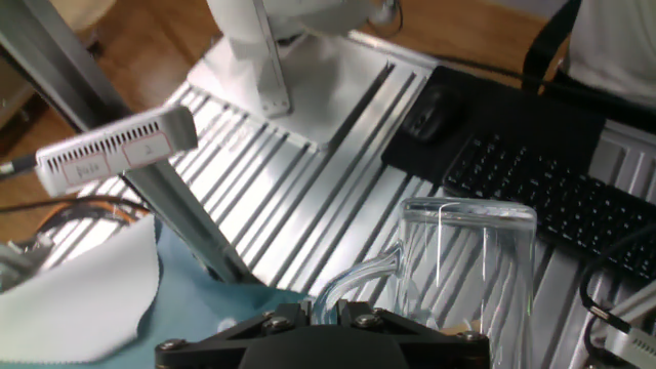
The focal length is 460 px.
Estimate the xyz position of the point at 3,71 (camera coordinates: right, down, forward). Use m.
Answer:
(-1.313, -0.438, 1.858)

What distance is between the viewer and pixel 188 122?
24.4 cm

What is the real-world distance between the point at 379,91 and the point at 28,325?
0.586 m

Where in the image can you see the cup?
(466, 268)

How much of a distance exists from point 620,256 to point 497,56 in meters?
1.539

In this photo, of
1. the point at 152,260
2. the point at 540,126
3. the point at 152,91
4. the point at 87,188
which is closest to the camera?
the point at 152,260

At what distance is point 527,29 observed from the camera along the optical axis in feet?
6.455

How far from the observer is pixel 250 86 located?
2.485 feet

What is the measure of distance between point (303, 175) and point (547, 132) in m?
0.348

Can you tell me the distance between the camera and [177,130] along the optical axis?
9.43 inches

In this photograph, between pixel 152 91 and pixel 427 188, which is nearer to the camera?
pixel 427 188

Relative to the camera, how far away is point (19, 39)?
0.233 meters

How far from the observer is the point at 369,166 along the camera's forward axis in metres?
0.668

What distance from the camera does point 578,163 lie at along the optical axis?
0.621 meters

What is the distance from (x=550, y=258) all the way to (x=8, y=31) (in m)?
0.575

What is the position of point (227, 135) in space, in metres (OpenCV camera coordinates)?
(-0.163, -0.070, 0.725)

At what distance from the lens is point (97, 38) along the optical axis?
2298 mm

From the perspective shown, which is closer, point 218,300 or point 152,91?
point 218,300
